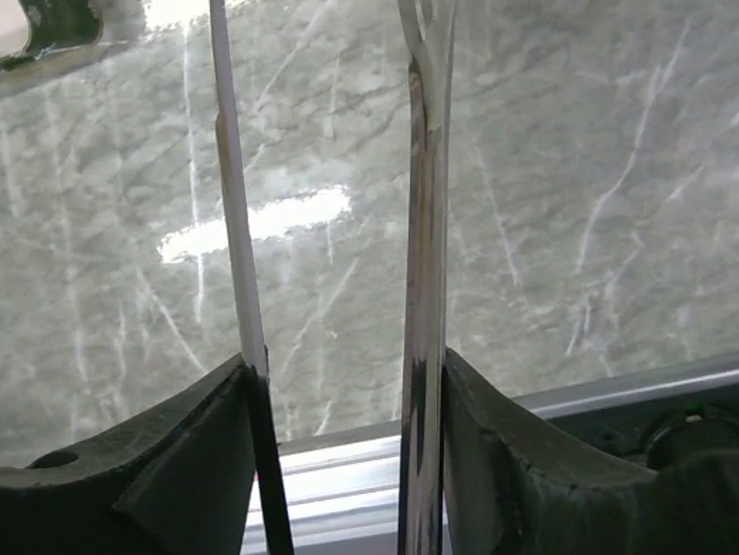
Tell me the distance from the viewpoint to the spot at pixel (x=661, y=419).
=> approx. 341 mm
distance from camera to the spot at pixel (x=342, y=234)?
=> approx. 314 mm
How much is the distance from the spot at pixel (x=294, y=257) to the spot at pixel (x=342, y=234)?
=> approx. 32 mm
